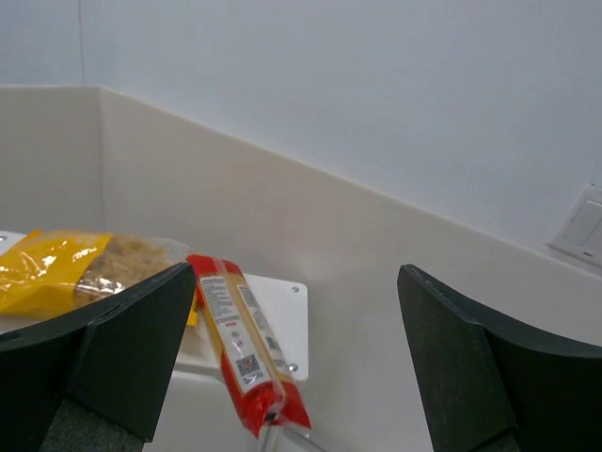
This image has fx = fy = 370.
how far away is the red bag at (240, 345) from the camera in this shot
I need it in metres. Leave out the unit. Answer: 0.436
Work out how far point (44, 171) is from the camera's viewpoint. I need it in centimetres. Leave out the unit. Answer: 72.6
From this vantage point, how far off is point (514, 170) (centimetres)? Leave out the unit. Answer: 45.5
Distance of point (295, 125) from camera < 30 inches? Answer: yes
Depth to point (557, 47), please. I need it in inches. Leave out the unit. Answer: 15.6
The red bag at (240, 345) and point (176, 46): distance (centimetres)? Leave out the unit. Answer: 51.1
